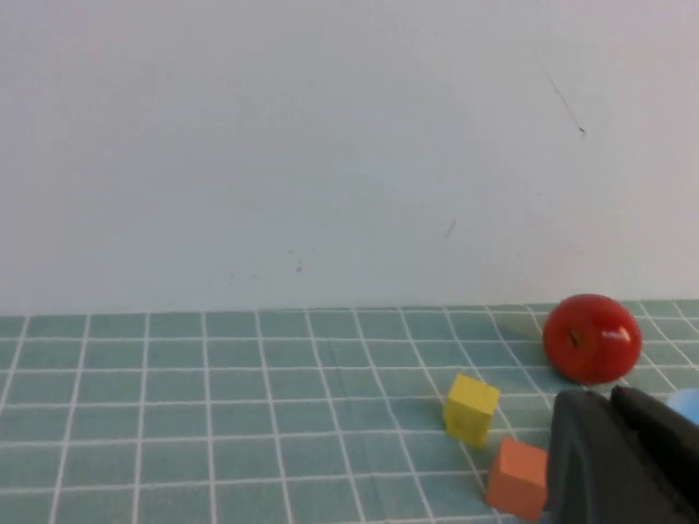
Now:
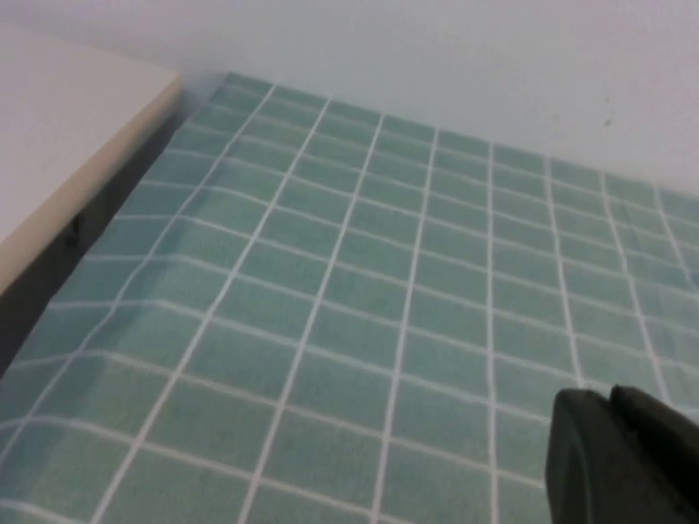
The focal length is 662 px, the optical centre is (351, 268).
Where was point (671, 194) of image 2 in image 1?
[367, 317]
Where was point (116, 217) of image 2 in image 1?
out of view
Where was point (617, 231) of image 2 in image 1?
[324, 381]
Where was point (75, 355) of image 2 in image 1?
out of view
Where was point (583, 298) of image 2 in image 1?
[299, 479]
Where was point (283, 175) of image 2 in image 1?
out of view
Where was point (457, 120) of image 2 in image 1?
[160, 308]
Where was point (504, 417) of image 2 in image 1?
out of view
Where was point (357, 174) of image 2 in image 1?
[61, 416]
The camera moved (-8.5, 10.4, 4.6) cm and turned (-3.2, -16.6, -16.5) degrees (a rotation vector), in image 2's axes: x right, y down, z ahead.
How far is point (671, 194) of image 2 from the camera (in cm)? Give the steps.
Same point in image 1: (367, 317)
Lens distortion: small
Corrected for the turn = (367, 317) rotated by (3.2, 16.6, 16.5) degrees = (553, 313)
Shift in y = 313 - 194 = 119 px
Pixels from centre = 313 - 268 = 45 px
Depth = (focal length × move down - pixels from centre × move ahead) / shift = (662 × 10.4 - 45 × 4.6) / 119 = (6884.8 - 207) / 119 = 6677.8 / 119 = 56.1 cm
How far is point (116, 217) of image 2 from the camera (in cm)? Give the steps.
Same point in image 1: out of view, so can't triangulate
Estimated depth ≈ 37.9 cm
